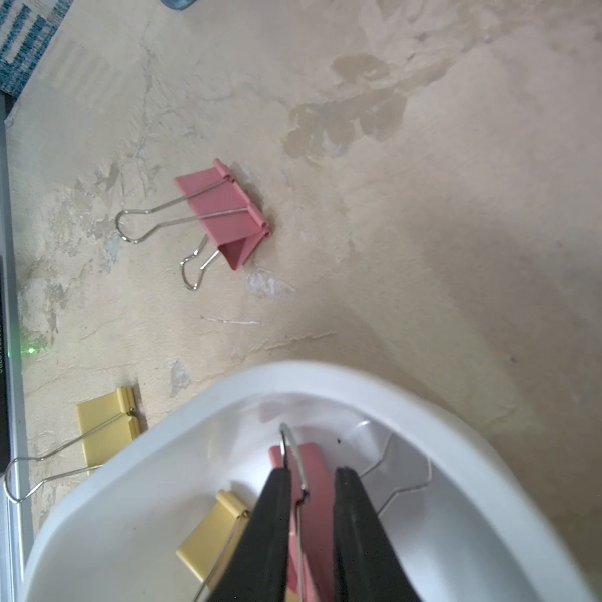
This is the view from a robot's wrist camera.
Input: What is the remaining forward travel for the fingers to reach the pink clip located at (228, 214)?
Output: 9.5 cm forward.
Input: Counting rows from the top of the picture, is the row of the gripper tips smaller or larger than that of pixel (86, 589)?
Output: The row number is smaller for the gripper tips.
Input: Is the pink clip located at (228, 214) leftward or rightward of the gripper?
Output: It's left for the pink clip located at (228, 214).
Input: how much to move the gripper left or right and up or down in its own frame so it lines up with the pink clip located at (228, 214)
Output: The gripper should go 4.0 cm left and 5.0 cm up.
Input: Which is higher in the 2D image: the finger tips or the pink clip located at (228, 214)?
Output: In the 2D image, the pink clip located at (228, 214) appears higher than the finger tips.
